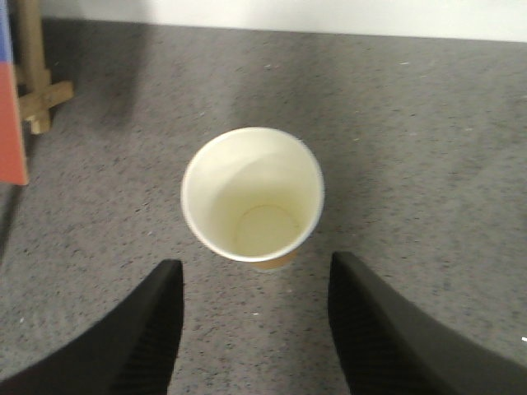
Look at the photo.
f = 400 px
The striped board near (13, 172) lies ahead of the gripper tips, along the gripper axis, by 184 mm.
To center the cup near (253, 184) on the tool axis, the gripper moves 2 mm right and 51 mm down.
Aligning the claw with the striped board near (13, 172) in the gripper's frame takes 174 mm left and 33 mm down.
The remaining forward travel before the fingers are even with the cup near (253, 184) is 200 mm.
